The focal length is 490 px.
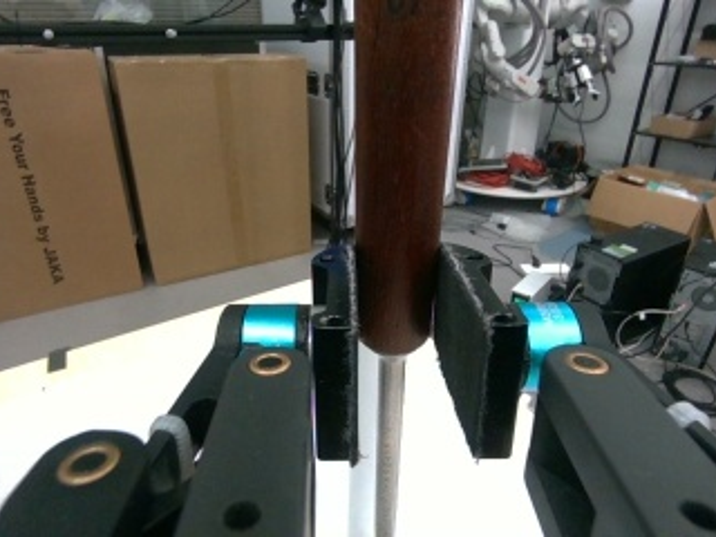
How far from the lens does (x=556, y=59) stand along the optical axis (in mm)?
2703

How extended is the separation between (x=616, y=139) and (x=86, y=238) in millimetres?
2938

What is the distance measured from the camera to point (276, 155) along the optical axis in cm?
213.5

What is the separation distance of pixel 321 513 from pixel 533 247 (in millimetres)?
2212

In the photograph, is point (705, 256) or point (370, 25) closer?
point (370, 25)

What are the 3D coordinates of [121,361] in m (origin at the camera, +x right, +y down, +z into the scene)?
(-0.300, 0.118, 0.609)

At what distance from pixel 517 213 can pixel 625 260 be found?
1.34 m

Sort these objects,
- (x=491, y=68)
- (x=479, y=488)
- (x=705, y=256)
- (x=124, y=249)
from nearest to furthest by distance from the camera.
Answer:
(x=479, y=488)
(x=705, y=256)
(x=124, y=249)
(x=491, y=68)

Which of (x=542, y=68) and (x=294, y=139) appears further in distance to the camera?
(x=542, y=68)

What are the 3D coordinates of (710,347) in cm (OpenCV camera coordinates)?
(108.2, 24.4, 151.1)

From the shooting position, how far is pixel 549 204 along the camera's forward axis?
2806mm

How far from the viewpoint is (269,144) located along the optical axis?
209.8 cm

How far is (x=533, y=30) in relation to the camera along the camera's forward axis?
2563mm

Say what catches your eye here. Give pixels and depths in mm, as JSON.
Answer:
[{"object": "handle", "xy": [406, 168], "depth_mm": 88}]

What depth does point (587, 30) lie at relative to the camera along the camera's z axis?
2.77 meters

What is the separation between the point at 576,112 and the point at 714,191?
1137mm

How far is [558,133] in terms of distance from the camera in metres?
3.28

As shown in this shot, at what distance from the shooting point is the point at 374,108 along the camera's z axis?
8.6 cm
